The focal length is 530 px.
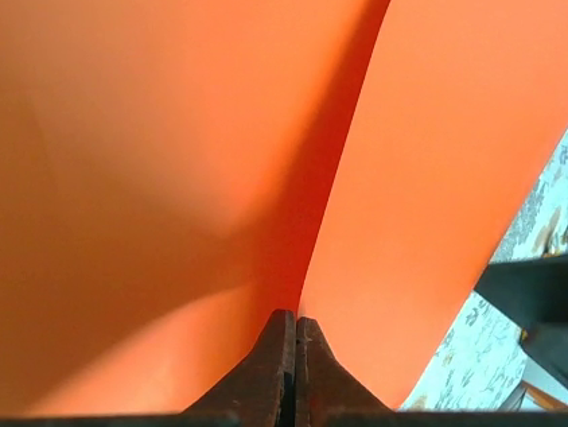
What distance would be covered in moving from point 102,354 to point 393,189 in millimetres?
111

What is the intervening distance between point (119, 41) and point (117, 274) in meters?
0.055

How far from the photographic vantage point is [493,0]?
18.6cm

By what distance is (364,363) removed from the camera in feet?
0.714

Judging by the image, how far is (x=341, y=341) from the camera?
0.198m

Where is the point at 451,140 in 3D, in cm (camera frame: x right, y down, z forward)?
(6.3, -2.7, 20.0)

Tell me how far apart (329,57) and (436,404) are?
13.82 inches

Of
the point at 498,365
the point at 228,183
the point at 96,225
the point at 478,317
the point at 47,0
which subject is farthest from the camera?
the point at 498,365

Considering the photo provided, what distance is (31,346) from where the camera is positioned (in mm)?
123

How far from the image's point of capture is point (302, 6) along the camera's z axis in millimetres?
146

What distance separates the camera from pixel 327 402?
0.081m

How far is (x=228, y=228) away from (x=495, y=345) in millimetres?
451

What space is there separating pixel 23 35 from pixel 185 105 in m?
0.039

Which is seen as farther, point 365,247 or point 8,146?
point 365,247

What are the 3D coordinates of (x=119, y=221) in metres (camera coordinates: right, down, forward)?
(-0.040, 0.002, 0.129)

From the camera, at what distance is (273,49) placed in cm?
14.4

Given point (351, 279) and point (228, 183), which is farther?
point (351, 279)

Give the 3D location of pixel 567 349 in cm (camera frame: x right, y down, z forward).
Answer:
(12.5, 6.0, 22.6)

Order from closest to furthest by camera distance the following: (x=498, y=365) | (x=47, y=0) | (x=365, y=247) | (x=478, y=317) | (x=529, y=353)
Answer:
(x=47, y=0)
(x=365, y=247)
(x=529, y=353)
(x=478, y=317)
(x=498, y=365)

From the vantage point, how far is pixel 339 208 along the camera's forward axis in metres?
0.171

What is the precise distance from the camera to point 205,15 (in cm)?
12.8

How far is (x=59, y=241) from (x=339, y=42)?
95mm

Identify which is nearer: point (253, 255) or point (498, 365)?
point (253, 255)
